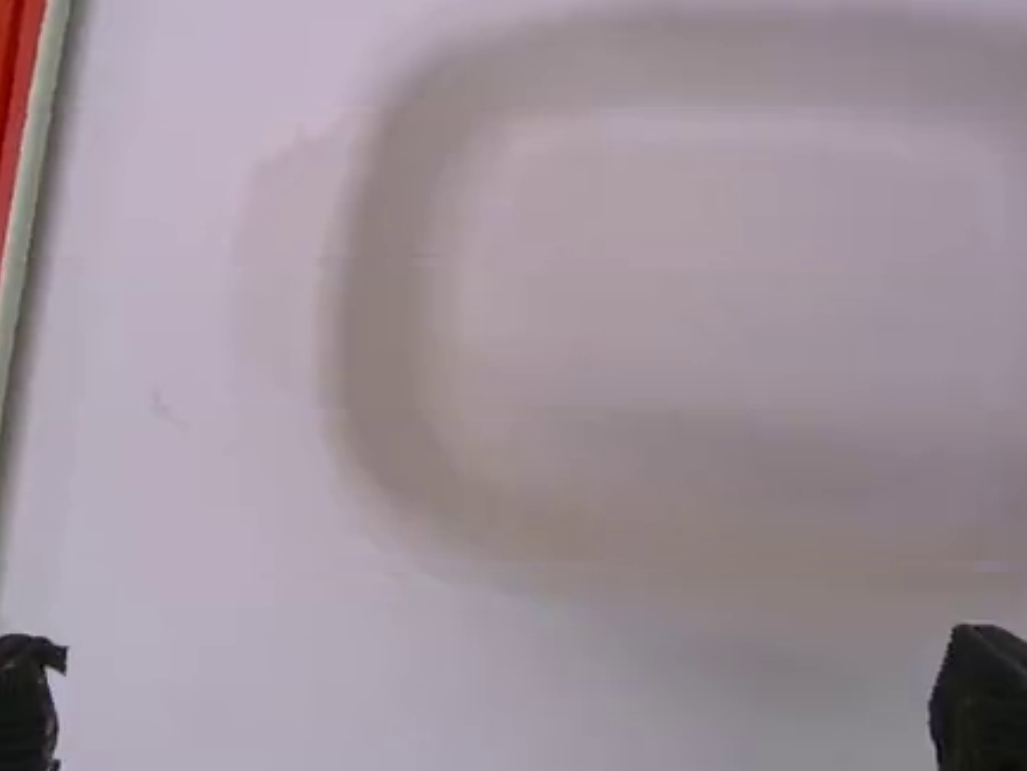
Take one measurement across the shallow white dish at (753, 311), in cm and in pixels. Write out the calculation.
True size ≈ 15.1 cm
Opposite edges: (740, 575), (761, 8)
Apparent size = √((761 - 740)² + (575 - 8)²) = 567 px
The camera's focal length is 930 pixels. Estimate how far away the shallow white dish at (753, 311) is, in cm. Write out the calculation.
Depth = focal length · true size / apparent size = 930 · 15.1 / 567 = 24.8 cm
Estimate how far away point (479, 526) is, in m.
0.253
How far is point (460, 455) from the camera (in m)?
0.256
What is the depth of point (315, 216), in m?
0.278
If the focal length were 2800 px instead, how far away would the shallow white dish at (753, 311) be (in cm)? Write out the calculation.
Depth = focal length · true size / apparent size = 2800 · 15.1 / 567 = 74.6 cm
